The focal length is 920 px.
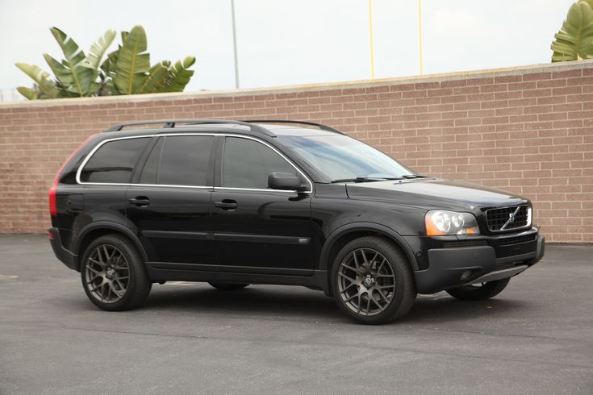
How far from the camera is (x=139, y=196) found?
9055mm

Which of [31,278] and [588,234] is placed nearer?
[31,278]

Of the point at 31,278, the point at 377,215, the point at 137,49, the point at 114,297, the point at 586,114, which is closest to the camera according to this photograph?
the point at 377,215

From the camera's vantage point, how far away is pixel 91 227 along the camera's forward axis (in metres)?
9.27

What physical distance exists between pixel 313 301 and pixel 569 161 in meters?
6.80

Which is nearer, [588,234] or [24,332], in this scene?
[24,332]

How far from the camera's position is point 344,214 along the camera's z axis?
792 cm

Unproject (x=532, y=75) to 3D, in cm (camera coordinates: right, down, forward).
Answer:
(377, -196, 1469)

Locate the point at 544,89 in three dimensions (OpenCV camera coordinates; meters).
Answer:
(3.95, -1.73, 14.64)

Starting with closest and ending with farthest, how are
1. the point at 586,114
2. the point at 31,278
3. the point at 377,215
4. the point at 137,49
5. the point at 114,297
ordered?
the point at 377,215 < the point at 114,297 < the point at 31,278 < the point at 586,114 < the point at 137,49

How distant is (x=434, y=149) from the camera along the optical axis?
15.5 metres

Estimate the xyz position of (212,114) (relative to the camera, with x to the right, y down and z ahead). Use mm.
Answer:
(-1597, -1574, 17453)

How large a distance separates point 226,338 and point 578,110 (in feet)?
29.3

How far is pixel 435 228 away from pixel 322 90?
9.09m

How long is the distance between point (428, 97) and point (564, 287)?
6286 millimetres

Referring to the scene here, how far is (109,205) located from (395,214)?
122 inches

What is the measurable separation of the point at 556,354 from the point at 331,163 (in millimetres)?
3010

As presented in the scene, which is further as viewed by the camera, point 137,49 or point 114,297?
point 137,49

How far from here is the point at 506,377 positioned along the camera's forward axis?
18.9ft

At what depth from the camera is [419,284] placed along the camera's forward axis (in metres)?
7.60

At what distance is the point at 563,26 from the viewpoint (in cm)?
2066

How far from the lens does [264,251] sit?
836 centimetres

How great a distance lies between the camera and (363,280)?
7.82 metres
